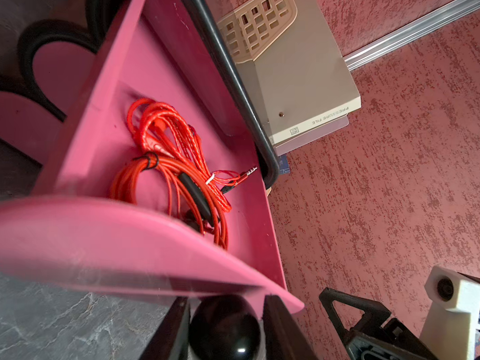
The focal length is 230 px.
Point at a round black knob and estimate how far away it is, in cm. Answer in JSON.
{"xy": [224, 326], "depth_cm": 7.9}
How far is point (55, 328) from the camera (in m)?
0.17
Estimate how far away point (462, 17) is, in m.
0.60
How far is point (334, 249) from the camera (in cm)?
65.0
